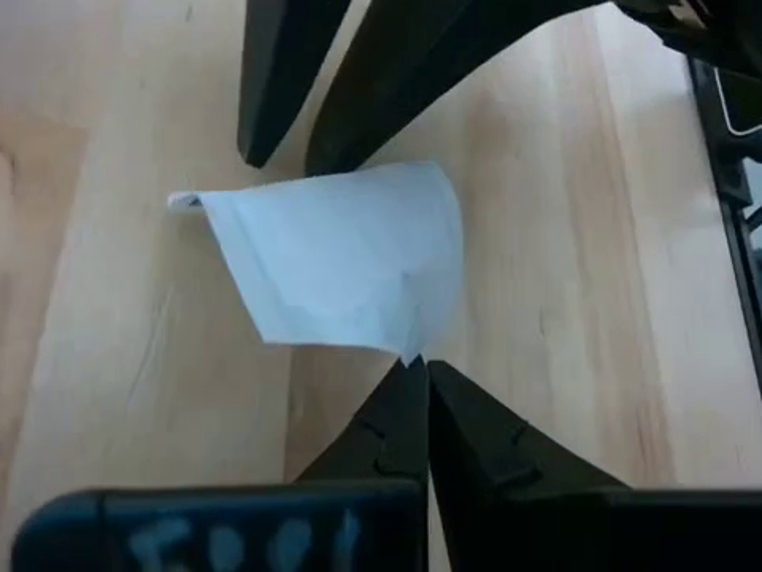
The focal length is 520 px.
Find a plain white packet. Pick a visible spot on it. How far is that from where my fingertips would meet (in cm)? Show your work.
Where the fingertips would meet: pixel (431, 380), depth ≈ 11.0 cm
Plain white packet: pixel (342, 243), depth ≈ 10.9 cm
Forward = object depth - fingertip depth = 10.9 - 11.0 = -0.1 cm
Right of the fingertips ≈ -1.9 cm
Down from the fingertips ≈ -2.9 cm
Total distance = √(forward² + right² + down²) = √((-0.1)² + (-1.9)² + (-2.9)²) = 3.5 cm
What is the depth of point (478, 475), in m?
0.067
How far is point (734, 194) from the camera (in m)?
0.220
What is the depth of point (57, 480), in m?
0.080
